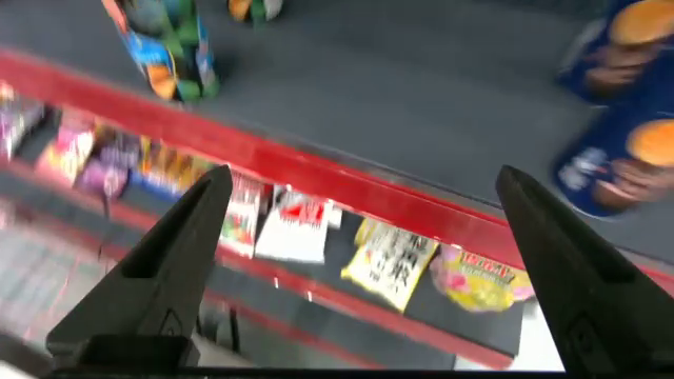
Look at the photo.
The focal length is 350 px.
The green can at pixel (169, 43) — depth?

Roughly 258mm

Based on this photo, what's the distance between the blue cans at pixel (621, 106) and the green can at pixel (169, 43)?

Roughly 311mm

What is the distance between the camera and the blue cans at pixel (621, 106)?

Roughly 214mm

Depth reading at pixel (403, 58)?

Roughly 351mm

Depth to pixel (393, 205), please.

Roughly 276mm

Looking at this photo, what's the depth of pixel (161, 238)?

Roughly 87mm

